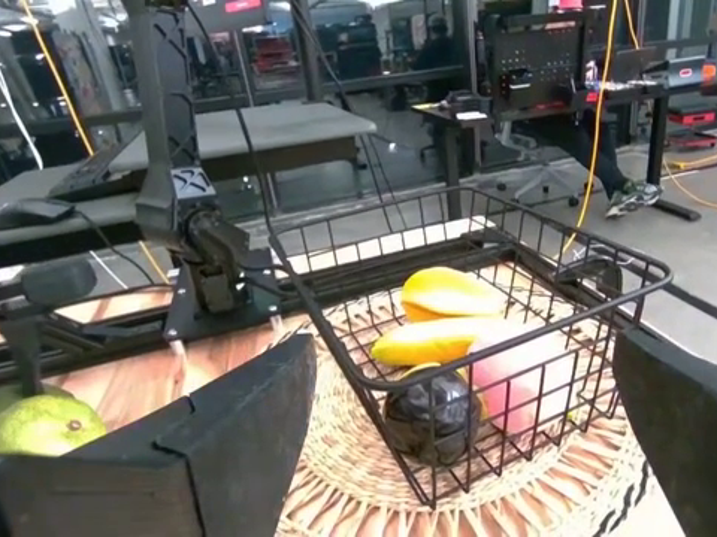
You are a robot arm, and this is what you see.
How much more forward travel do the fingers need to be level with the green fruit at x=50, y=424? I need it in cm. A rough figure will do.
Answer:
18
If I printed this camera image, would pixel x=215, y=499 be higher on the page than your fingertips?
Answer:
no
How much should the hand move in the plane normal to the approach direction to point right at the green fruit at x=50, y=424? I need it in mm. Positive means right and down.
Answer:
(-276, 165)
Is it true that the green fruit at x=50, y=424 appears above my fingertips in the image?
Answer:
no
